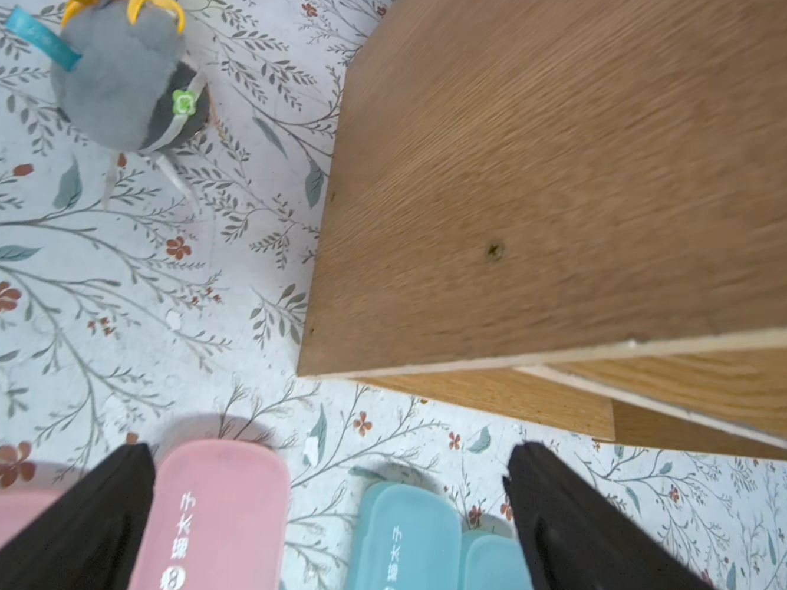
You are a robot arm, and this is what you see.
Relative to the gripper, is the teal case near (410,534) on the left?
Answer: no
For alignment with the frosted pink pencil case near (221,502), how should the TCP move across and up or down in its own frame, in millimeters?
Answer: Move 61 mm to the left and 116 mm down.
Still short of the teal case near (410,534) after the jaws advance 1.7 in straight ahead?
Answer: yes
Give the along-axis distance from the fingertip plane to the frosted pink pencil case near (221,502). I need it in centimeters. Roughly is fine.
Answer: About 6 cm.
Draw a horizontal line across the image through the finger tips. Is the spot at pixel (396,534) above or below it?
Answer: The spot at pixel (396,534) appears below the finger tips in the image.
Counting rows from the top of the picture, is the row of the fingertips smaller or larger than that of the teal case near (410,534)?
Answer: The row number is smaller for the fingertips.
